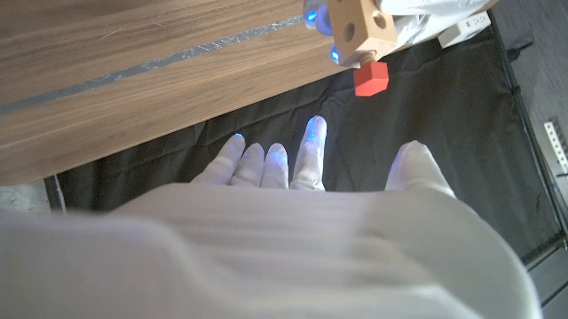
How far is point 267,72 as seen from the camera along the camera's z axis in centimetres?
47.0

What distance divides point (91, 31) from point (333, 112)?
1.859 feet

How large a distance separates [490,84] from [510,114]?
13.7 cm

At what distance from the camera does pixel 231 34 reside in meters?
0.319

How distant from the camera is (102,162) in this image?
517 millimetres

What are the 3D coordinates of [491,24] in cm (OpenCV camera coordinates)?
(79.7, -51.4, 77.4)

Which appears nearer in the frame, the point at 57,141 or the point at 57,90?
the point at 57,90

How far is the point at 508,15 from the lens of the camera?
4.935 ft

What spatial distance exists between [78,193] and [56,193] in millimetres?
49

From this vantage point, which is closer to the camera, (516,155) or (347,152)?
(347,152)

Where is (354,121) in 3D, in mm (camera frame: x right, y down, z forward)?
(224, -138, 661)

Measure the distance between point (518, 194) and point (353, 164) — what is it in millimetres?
673

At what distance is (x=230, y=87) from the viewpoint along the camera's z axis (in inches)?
18.02

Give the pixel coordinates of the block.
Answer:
(362,25)

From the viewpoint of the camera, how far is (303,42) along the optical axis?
0.422 m

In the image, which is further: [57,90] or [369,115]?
[369,115]

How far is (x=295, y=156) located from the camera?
2.001 feet

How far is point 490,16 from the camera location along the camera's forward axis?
742 millimetres
